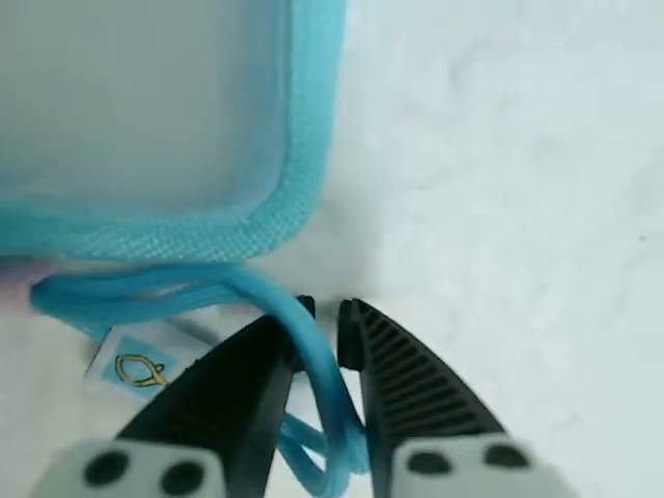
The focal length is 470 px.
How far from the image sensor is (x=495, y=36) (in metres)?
0.125

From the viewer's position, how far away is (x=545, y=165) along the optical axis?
136 mm

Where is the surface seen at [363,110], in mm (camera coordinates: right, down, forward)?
(10, -37, 130)

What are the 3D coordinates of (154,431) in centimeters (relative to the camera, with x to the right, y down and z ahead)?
(-3.1, 3.4, 8.4)

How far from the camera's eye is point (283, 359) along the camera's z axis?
11.5cm

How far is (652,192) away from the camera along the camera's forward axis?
140 mm

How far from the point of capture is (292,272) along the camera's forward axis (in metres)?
0.143

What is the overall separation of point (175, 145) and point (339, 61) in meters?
0.050

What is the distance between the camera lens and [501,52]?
0.126 m

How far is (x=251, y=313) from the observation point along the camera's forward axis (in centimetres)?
14.4

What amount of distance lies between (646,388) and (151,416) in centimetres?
15.8

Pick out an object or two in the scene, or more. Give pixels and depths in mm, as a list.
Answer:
- pouch (301, 156): 130 mm

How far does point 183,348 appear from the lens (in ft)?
0.479

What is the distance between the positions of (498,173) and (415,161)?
0.081 feet

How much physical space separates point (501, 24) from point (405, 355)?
0.294ft
